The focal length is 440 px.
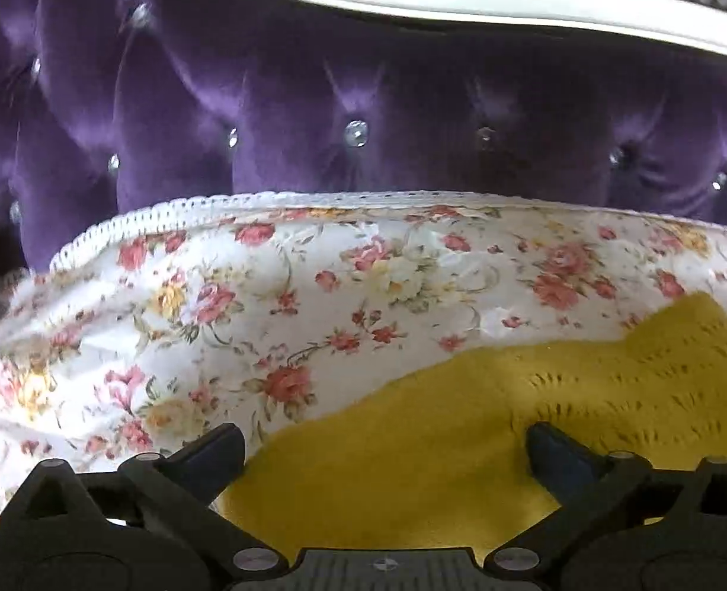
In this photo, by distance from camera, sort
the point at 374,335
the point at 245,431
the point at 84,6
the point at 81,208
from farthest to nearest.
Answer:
the point at 81,208 > the point at 84,6 > the point at 374,335 > the point at 245,431

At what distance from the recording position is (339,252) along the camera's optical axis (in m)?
0.219

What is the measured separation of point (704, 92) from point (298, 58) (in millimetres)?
276

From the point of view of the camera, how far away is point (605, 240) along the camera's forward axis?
0.738 feet

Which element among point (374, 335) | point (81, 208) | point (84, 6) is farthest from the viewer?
point (81, 208)

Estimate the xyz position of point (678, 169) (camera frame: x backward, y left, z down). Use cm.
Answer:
(-23.9, -21.5, -9.2)

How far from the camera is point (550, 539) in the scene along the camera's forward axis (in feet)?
0.199

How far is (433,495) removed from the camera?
11.6cm

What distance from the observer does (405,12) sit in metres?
0.242

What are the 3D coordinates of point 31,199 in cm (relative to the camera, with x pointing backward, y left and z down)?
(-25.4, 24.8, -7.6)

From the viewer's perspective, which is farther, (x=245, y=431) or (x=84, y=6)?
(x=84, y=6)

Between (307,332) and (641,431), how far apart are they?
13.4 centimetres

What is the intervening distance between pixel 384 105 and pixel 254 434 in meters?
0.209

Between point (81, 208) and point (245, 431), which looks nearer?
point (245, 431)

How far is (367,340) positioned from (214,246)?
0.104 m

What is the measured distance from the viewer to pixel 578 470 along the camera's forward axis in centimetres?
9.4

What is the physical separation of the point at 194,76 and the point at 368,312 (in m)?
0.195

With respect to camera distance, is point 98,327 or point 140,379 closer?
point 140,379

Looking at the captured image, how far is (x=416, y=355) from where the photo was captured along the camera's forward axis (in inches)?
6.66

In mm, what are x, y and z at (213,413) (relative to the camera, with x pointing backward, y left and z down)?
(-154, 57, 43)

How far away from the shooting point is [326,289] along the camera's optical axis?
0.201 m

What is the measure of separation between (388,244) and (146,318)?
126 millimetres

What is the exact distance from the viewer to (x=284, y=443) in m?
0.133
